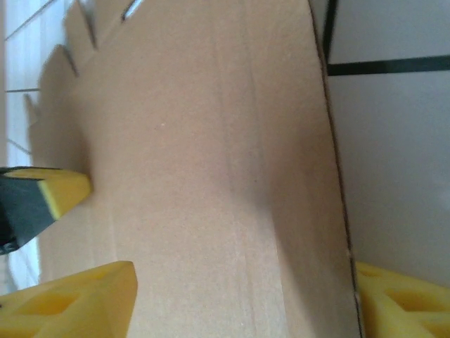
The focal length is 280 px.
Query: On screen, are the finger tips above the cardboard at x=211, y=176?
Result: no
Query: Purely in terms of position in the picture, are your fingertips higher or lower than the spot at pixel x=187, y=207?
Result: lower
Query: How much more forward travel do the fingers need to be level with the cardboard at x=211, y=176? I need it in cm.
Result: 5.6 cm
